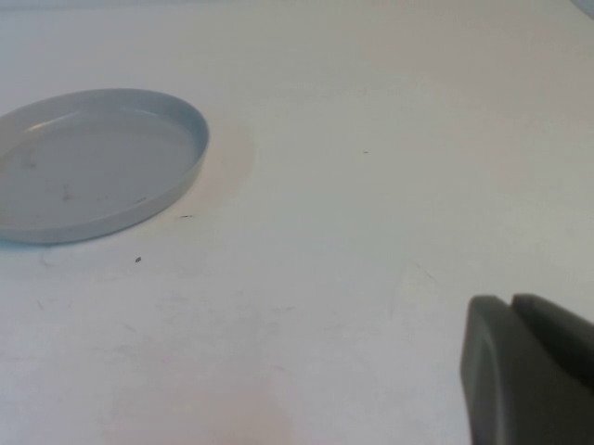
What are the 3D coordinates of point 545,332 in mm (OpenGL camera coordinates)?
(43, -17, -98)

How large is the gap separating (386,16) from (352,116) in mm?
262

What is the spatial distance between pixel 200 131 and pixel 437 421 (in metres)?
0.289

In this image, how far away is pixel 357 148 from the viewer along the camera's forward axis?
1.470 feet

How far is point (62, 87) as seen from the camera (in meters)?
0.549

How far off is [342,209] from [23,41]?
0.481m

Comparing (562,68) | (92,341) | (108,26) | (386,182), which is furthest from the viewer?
(108,26)

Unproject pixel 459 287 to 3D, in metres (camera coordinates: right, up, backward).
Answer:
(0.095, -0.031, -0.325)

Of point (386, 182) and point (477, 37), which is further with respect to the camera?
point (477, 37)

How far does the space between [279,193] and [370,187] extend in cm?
6.6

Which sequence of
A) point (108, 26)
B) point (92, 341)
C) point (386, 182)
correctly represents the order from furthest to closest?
point (108, 26) > point (386, 182) > point (92, 341)

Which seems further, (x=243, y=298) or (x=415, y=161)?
(x=415, y=161)

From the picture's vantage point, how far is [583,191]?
395mm

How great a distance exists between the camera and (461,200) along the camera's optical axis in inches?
15.40

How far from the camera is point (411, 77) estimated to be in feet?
1.806

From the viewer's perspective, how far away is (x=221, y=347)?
295mm

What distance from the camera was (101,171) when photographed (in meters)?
0.422

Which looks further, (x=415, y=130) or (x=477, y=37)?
(x=477, y=37)

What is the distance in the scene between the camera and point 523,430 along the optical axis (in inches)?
2.69

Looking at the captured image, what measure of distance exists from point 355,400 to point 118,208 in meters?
0.214

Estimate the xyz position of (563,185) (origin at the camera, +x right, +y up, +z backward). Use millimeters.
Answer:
(189, 34, -401)

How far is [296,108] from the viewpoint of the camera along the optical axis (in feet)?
1.659

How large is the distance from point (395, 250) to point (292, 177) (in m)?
0.107
